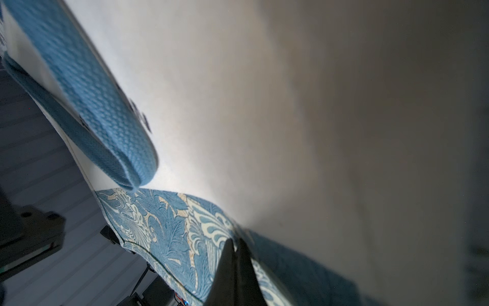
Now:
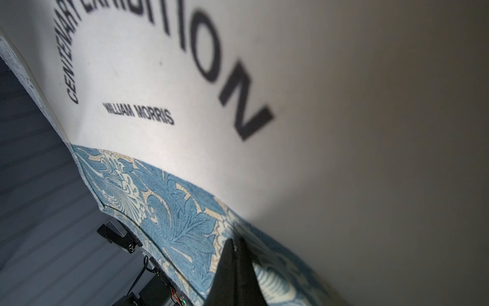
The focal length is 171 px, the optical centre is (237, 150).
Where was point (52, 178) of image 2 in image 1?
[56, 181]
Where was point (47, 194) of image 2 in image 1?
[51, 196]
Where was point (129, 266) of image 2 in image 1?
[133, 266]
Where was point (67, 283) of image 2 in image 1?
[71, 284]
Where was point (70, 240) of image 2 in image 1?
[74, 242]
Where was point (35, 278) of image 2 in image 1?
[40, 280]
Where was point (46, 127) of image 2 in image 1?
[49, 130]
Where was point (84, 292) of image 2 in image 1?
[88, 293]
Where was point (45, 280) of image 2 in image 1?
[50, 282]
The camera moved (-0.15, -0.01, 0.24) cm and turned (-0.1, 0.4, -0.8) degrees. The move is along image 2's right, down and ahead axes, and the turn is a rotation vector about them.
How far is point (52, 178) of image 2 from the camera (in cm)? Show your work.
In image 1: (56, 181)
Lens distortion: small
Without the rotation = (56, 181) rotated by (0.1, -0.4, 0.8) degrees = (53, 178)
Disparity in x = 53 − 52 = 1 px, too small to triangulate
Depth by eye ≈ 53.7 cm
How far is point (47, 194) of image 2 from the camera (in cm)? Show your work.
In image 1: (51, 196)
Lens distortion: small
Without the rotation = (51, 196) rotated by (0.1, -0.4, 0.8) degrees = (48, 193)
Disparity in x = 48 − 47 = 1 px, too small to triangulate
Depth by eye ≈ 52.6 cm
